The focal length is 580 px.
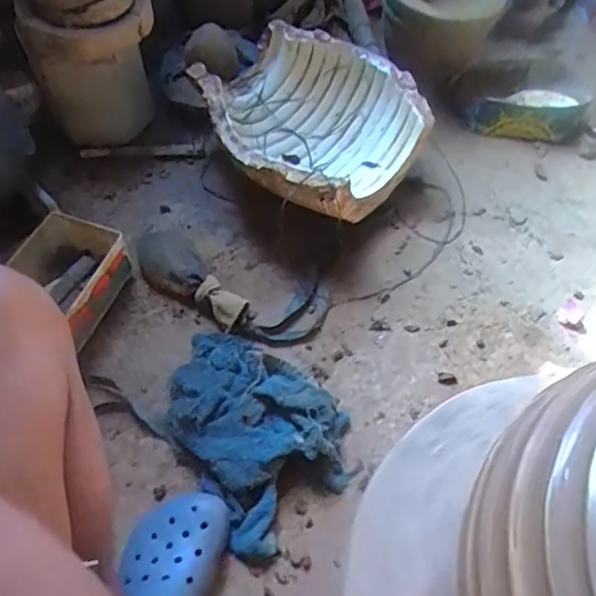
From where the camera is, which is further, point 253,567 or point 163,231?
point 163,231

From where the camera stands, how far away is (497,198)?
40.05 inches

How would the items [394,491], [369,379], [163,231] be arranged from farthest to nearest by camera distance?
[163,231] → [369,379] → [394,491]

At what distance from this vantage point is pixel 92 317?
0.822 m

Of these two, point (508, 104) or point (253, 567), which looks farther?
point (508, 104)

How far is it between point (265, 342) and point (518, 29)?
0.895 metres

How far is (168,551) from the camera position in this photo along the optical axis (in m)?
0.656

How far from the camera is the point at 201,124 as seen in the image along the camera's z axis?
1.015 meters

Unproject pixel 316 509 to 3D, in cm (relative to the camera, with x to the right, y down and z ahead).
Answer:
(2.4, 27.1, 74.6)

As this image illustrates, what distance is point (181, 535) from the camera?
66.4 centimetres

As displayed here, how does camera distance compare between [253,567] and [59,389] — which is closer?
[59,389]

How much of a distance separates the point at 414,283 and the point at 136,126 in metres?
0.605

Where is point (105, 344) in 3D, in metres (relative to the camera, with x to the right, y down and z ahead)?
(-0.278, 0.067, 0.842)

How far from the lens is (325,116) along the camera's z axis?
1.026m

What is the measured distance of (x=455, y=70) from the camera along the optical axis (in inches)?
44.23

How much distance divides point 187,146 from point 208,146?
0.037 m

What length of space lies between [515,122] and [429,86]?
0.181 m

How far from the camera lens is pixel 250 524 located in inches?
27.55

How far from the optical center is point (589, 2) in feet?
4.100

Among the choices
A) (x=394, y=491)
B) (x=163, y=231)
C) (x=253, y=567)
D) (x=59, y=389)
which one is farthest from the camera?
(x=163, y=231)

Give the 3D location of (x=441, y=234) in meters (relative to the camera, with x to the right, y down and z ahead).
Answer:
(0.239, -0.105, 0.967)

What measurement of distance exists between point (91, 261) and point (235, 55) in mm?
505

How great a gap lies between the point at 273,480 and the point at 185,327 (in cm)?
26.2
